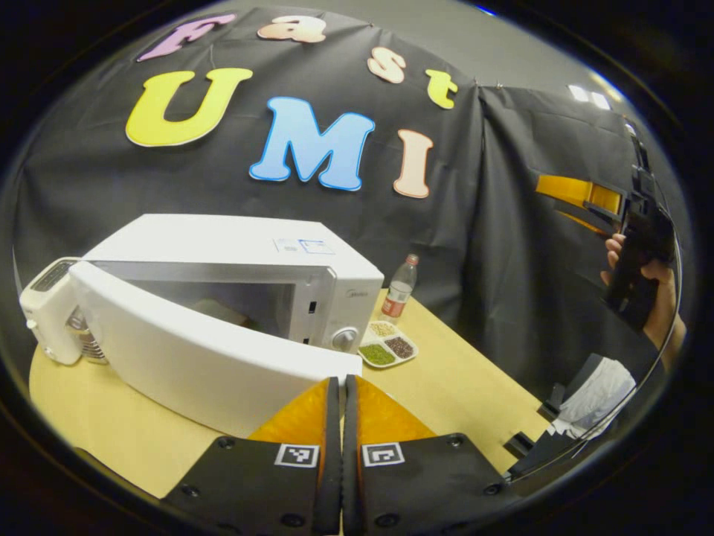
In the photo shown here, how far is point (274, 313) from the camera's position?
18.30 inches

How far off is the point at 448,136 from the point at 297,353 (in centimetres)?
111.0

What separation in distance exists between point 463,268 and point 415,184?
0.500 m

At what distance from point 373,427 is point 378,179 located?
2.736 feet

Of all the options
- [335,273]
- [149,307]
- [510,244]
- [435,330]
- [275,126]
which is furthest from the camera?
[510,244]

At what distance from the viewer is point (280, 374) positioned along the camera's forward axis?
0.420ft

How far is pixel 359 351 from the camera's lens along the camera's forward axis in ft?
1.775

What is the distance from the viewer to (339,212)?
77.2cm

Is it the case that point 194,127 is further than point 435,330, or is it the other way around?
point 435,330

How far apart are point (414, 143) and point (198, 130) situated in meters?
0.746

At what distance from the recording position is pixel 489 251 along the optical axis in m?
0.931

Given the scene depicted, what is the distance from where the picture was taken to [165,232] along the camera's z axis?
0.305 meters

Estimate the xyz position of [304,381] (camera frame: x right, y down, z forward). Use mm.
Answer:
(-32, 81, 131)

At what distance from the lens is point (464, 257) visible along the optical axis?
40.98 inches

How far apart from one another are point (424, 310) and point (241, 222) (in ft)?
2.254

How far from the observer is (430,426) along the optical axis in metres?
0.360

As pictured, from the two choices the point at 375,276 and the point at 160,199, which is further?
the point at 160,199

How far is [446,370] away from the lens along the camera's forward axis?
547mm

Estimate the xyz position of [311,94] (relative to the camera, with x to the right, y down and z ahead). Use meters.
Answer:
(-0.124, -0.610, 0.535)

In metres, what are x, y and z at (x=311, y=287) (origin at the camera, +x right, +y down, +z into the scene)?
(-0.067, 0.033, 0.345)

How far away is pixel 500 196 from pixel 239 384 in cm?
114.9

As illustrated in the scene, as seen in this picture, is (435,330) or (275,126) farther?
(435,330)

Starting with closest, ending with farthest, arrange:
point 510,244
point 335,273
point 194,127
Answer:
point 335,273 → point 194,127 → point 510,244
